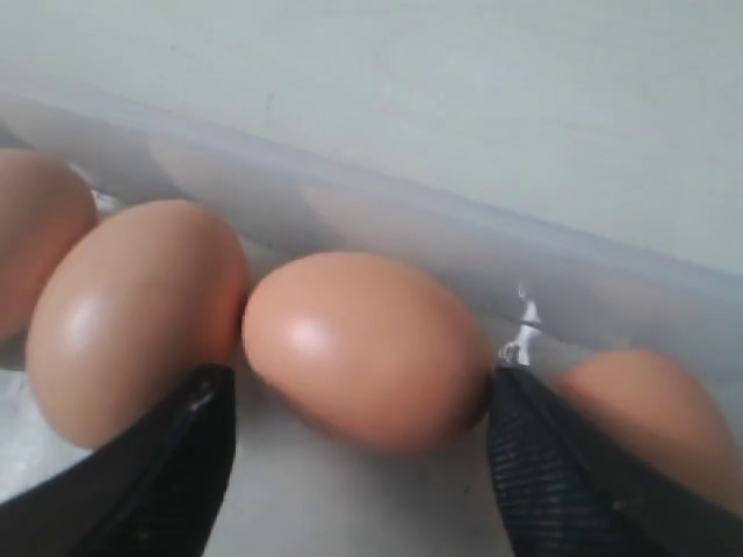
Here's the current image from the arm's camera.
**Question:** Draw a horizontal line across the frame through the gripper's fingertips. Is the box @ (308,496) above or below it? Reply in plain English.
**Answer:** In the frame, the box @ (308,496) is below the gripper's fingertips.

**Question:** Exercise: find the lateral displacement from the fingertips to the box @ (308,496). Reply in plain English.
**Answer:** Close to 15mm left.

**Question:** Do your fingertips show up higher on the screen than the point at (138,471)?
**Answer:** Yes.

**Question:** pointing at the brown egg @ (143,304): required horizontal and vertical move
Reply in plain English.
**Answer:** Move the gripper 46mm left and 21mm up.

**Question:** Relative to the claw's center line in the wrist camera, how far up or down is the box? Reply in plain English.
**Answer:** Move 39mm down.

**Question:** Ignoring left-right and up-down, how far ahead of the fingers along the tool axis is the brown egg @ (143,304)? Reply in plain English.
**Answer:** I'd say 7mm.

